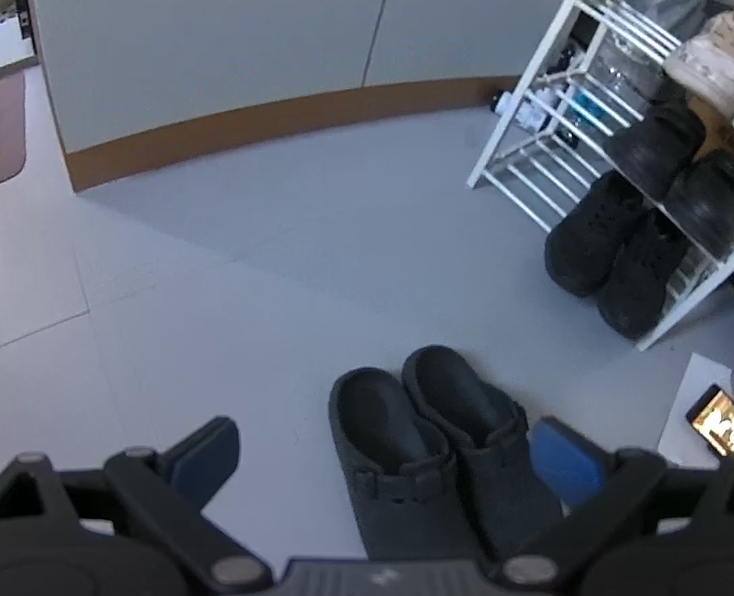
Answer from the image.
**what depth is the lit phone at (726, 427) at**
I'd estimate 62.7 cm.

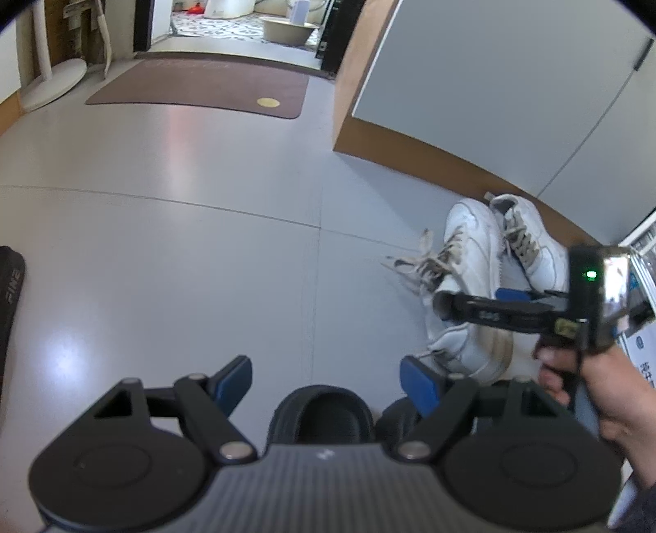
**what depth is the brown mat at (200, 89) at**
I'd estimate 59.9 cm.

